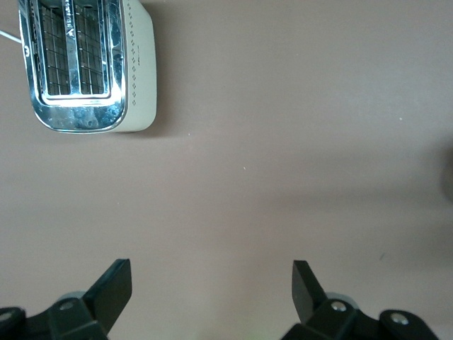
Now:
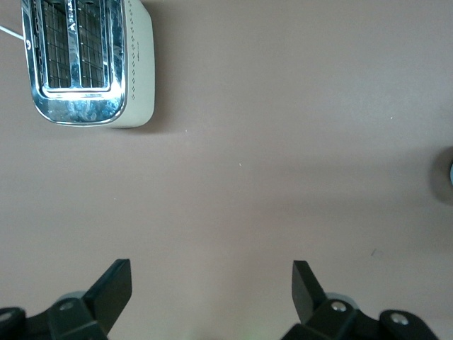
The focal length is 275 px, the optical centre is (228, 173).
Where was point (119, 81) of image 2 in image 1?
[119, 87]
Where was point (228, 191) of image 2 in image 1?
[233, 195]
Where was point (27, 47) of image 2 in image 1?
[26, 54]
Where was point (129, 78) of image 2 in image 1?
[130, 84]
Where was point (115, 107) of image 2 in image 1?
[116, 114]
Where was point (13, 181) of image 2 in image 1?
[17, 187]
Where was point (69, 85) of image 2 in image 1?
[68, 91]
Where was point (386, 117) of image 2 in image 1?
[395, 117]
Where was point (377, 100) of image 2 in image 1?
[386, 101]
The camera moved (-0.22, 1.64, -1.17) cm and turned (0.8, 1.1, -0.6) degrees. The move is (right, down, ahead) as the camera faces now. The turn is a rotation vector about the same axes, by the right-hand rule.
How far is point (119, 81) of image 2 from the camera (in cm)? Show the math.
In image 1: (119, 87)
Lens distortion: small
Without the rotation = (119, 87) rotated by (-0.8, -1.1, 0.6) degrees = (114, 89)
Parallax in y = 89 - 81 = 8 px, too small to triangulate
Depth by eye ≈ 42.0 cm
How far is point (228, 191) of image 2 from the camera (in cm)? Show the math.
In image 1: (233, 195)
Lens distortion: small
Without the rotation = (233, 195) rotated by (-0.8, -1.1, 0.6) degrees = (227, 199)
Parallax in y = 199 - 191 = 8 px, too small to triangulate
Depth by eye ≈ 62.0 cm
